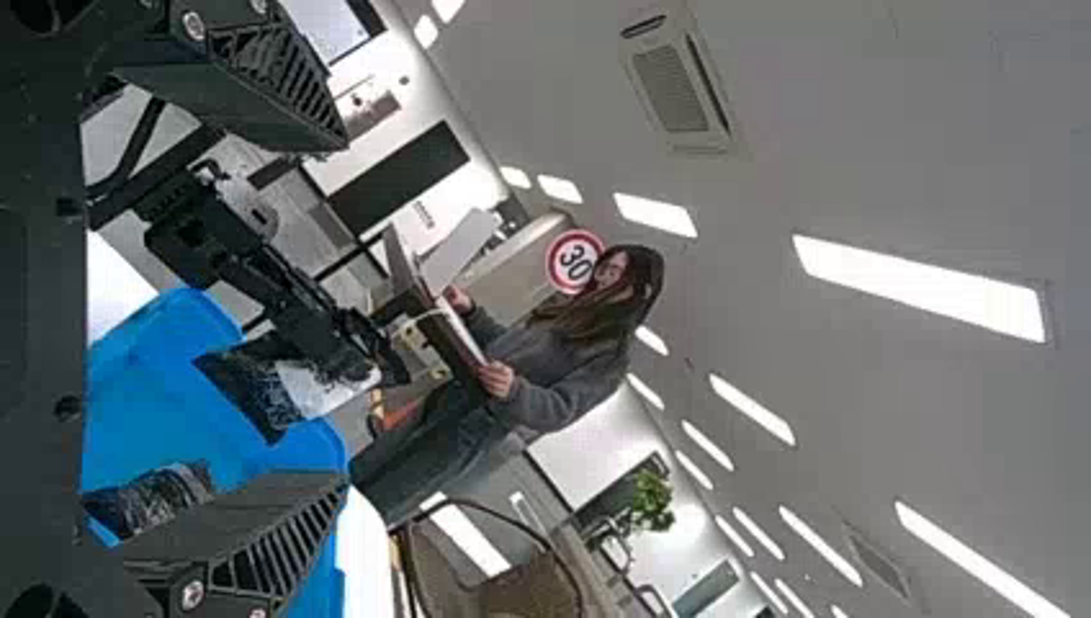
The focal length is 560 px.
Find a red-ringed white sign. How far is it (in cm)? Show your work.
Position in the image: (577, 248)
Endpoints: (557, 287), (586, 229)
Size in the image = √((586 - 557)² + (287 - 229)²) = 65 px
Real size ≈ 47.2 cm
Depth = focal length × real size / size in the image = 560 × 47.2 / 65 = 406.6 cm
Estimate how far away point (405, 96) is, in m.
7.213
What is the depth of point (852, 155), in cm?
249.0
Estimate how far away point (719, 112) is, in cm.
311.4
